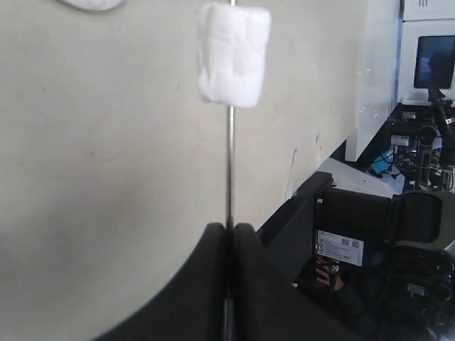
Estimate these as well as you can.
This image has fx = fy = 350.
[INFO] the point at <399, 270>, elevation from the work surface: 12.9 cm
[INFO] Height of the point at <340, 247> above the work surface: 5.6 cm
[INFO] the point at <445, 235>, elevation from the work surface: 17.3 cm
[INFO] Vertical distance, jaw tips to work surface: 9.2 cm
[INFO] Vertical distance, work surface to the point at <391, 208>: 11.3 cm
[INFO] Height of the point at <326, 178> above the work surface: 2.1 cm
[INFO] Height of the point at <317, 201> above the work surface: 2.4 cm
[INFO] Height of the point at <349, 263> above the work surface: 6.7 cm
